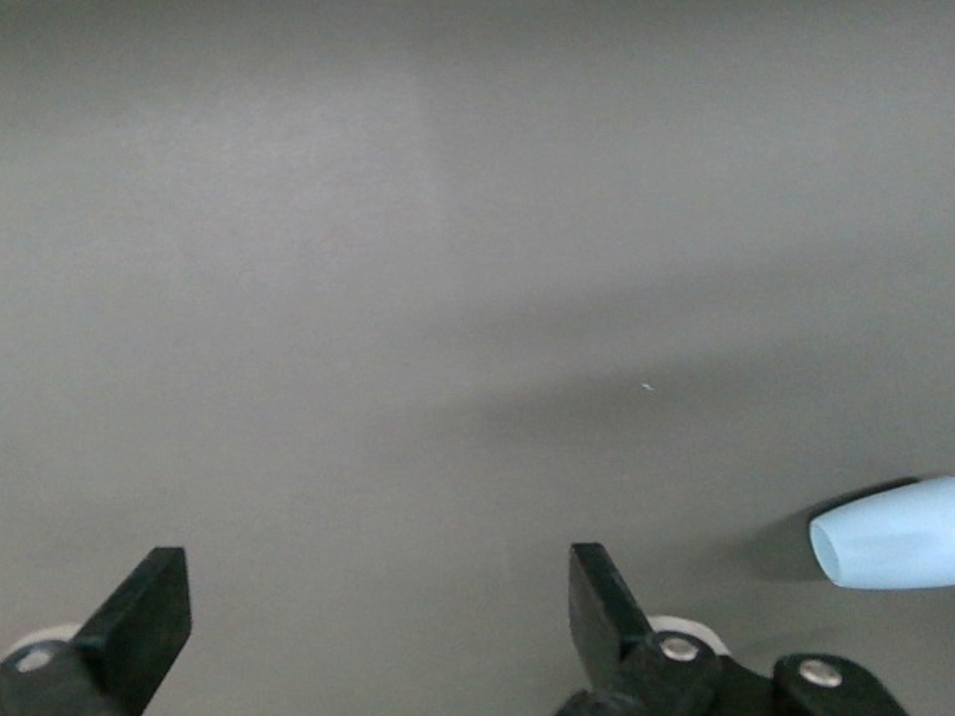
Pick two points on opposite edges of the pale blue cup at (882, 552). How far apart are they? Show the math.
Physical size ≈ 7.4 cm
Edge pixels: (882, 493), (882, 589)
Apparent size = 589 - 493 = 96 px
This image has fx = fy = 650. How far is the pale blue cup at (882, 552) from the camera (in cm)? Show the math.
Distance from the camera = focal length * physical size / apparent size = 650 * 7.4 / 96 = 50.1 cm
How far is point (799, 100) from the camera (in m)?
0.474
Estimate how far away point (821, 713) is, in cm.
8.8
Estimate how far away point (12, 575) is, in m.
0.551
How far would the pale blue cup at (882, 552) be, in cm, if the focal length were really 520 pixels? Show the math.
Distance from the camera = focal length * physical size / apparent size = 520 * 7.4 / 96 = 40.1 cm
